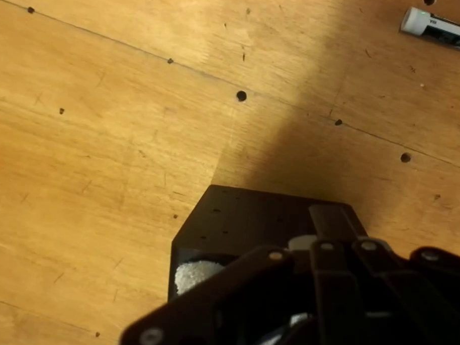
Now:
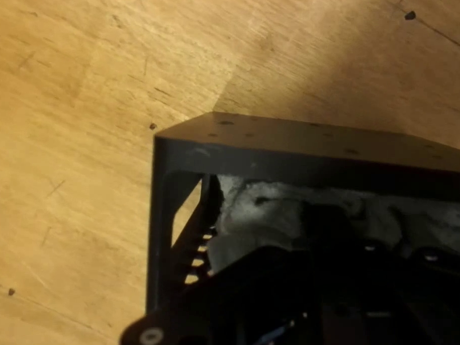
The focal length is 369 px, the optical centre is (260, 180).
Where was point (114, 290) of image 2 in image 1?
hidden
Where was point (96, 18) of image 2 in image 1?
[128, 153]
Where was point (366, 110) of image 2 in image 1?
[319, 187]
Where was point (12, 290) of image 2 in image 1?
[98, 333]
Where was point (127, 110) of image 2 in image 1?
[157, 208]
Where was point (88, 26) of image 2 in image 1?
[123, 159]
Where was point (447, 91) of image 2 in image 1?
[374, 167]
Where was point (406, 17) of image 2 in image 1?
[336, 123]
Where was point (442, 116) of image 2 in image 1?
[373, 184]
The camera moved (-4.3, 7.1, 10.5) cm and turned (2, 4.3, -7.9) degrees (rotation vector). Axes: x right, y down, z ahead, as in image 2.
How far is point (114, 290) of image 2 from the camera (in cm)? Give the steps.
Match in image 1: hidden, so can't triangulate
Depth ≈ 27.7 cm
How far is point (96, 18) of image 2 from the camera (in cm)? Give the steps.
Match in image 1: (128, 153)
Lens distortion: small
With the camera's turn undone = (128, 153) rotated by (-2, -4.3, 7.9) degrees = (101, 145)
Shift in y = 145 - 18 = 127 px
Pixels from centre = 145 - 180 = -35 px
Depth = (focal length × move down - pixels from centre × move ahead) / shift = (369 × 7.1 - (-35) × 10.5) / 127 = (2619.9 - (-367.5)) / 127 = 2987.4 / 127 = 23.5 cm
